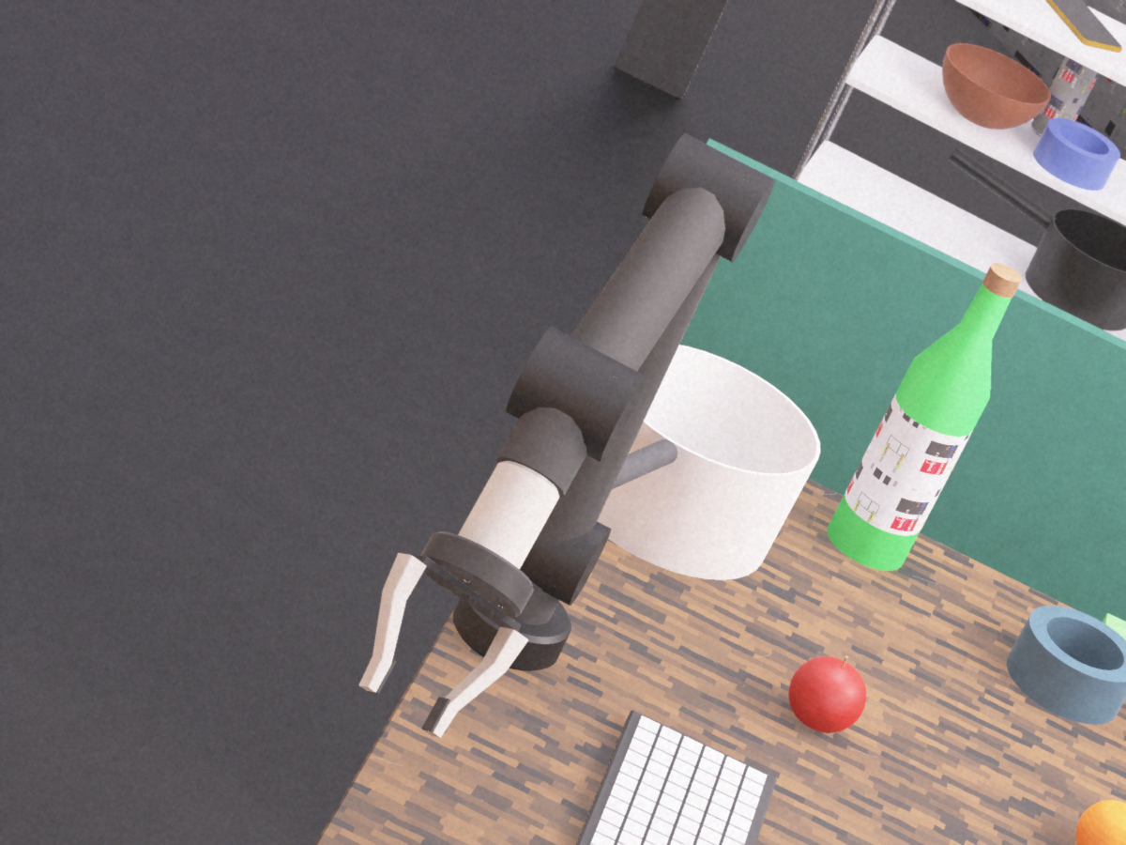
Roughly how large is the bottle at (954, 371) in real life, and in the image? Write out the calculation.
True size ~ 30.8 cm
Edges: (857, 561), (1008, 267)
Size in pixels = sqrt((1008 - 857)**2 + (561 - 267)**2) = 331 px
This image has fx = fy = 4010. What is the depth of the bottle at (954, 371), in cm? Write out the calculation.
Depth = focal length * true size / size in pixels = 4010 * 30.8 / 331 = 373.1 cm
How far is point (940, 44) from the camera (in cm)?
739.7
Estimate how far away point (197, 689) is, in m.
4.643
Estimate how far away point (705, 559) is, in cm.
347.3
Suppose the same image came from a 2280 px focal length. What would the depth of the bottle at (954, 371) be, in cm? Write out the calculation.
Depth = focal length * true size / size in pixels = 2280 * 30.8 / 331 = 212.2 cm
